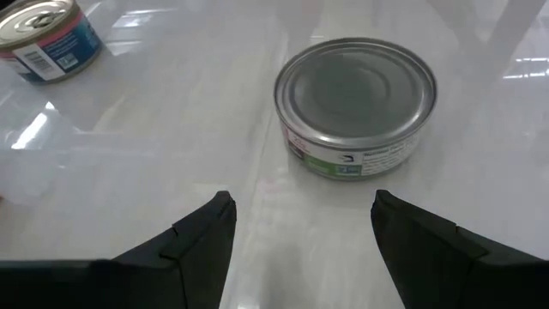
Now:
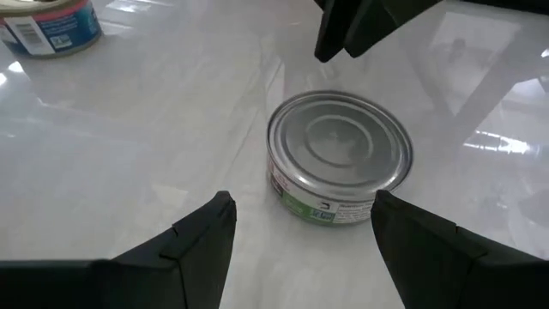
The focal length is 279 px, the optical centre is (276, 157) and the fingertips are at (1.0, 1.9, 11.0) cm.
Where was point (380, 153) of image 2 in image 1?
[399, 93]
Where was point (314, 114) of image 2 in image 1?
[320, 68]
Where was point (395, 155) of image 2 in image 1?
[417, 92]
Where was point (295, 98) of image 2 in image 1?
[297, 57]
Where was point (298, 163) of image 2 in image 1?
[312, 122]
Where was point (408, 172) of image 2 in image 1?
[433, 106]
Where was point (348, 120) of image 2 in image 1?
[358, 66]
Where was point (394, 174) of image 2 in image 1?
[417, 112]
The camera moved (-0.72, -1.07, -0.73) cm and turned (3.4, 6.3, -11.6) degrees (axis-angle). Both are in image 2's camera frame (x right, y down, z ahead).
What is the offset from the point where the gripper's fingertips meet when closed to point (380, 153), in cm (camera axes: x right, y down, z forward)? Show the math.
Match in image 1: (399, 93)
Lens distortion: small
With the camera's turn undone = (399, 93) rotated by (-3.4, -6.3, 11.6) degrees = (371, 134)
Shift in y = 134 - 153 = -19 px
Pixels from centre = 134 - 157 = -23 px
Depth = (focal length * move down - pixels from centre * move ahead) / shift = (279 * (-1.07) - (-23) * (-0.73)) / (-19) = (-298.53 - 16.79) / (-19) = -315.32 / (-19) = 16.6 cm
Right of the camera = (x - centre x) * depth / focal length = (380 - 276) * 16.6 / 279 = 6.2 cm
Down from the camera = (y - centre y) * depth / focal length = (153 - 157) * 16.6 / 279 = -0.2 cm
Offset = (right, down, depth) - fingertips = (6.2, -0.2, 16.6) - (1.0, 1.9, 11.0) = (5.2, -2.1, 5.6) cm
Would closing now pinch that exact spot? no
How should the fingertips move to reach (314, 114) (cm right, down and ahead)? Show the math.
Match in image 1: (320, 68)
Lens distortion: small
With the camera's turn undone = (320, 68) rotated by (-3.4, -6.3, 11.6) degrees = (303, 94)
Shift in y = 94 - 114 = -20 px
Pixels from centre = 94 - 157 = -63 px
Depth = (focal length * move down - pixels from centre * move ahead) / shift = (279 * (-1.07) - (-63) * (-0.73)) / (-20) = (-298.53 - 45.99) / (-20) = -344.52 / (-20) = 17.2 cm
Right of the camera = (x - centre x) * depth / focal length = (314 - 276) * 17.2 / 279 = 2.3 cm
Down from the camera = (y - centre y) * depth / focal length = (114 - 157) * 17.2 / 279 = -2.7 cm
Offset = (right, down, depth) - fingertips = (2.3, -2.7, 17.2) - (1.0, 1.9, 11.0) = (1.3, -4.6, 6.2) cm
Would closing now pinch that exact spot? no
